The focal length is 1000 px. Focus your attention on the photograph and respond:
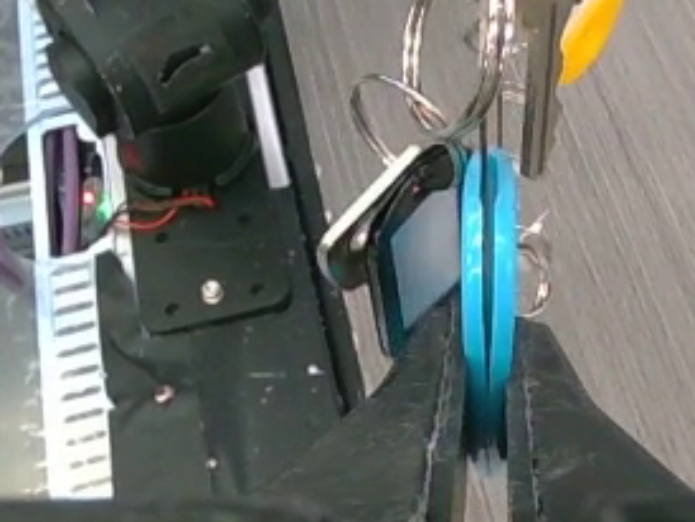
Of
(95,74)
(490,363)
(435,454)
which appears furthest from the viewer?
(95,74)

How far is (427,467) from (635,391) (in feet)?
1.23

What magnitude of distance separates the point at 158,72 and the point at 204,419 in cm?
15.4

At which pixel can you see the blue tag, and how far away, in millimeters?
(490, 264), 117 millimeters

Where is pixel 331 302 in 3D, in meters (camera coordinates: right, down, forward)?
(-0.007, 0.020, 0.484)

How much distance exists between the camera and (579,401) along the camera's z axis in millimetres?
105

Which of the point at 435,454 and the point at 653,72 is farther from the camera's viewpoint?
the point at 653,72

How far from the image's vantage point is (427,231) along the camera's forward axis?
0.440ft

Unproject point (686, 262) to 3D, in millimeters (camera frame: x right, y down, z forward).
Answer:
(166, 1, 472)

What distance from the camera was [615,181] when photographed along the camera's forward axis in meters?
0.50

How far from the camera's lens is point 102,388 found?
470mm

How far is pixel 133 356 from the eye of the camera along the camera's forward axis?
47.5 centimetres

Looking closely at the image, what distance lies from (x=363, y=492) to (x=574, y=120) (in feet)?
1.51

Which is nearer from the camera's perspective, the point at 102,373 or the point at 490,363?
the point at 490,363

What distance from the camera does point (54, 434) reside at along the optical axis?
463mm

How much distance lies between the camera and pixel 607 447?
9.2 centimetres

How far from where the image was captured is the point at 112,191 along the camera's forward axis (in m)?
0.52

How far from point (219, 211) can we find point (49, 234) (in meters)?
0.09
